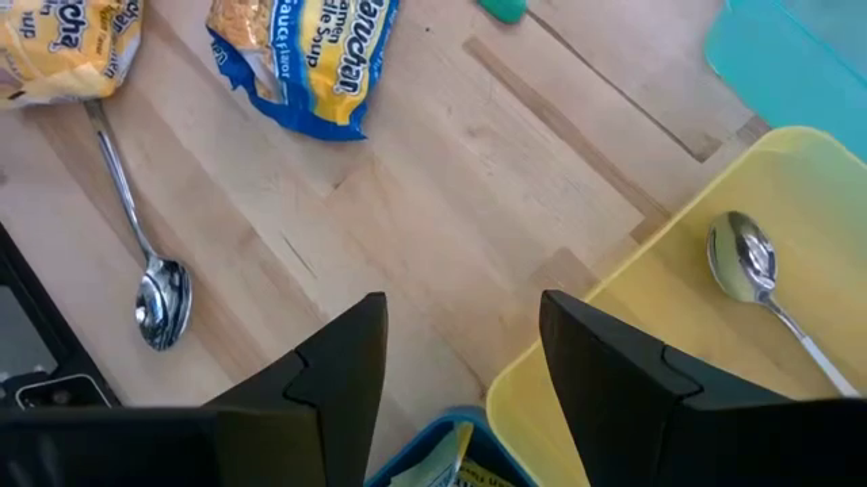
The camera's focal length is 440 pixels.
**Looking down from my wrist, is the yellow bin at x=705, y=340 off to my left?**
No.

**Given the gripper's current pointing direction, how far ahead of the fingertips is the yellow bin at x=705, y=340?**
10.7 cm in the pointing direction.

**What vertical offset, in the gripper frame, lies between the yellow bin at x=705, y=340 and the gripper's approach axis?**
Shift 7.8 cm down to line up.

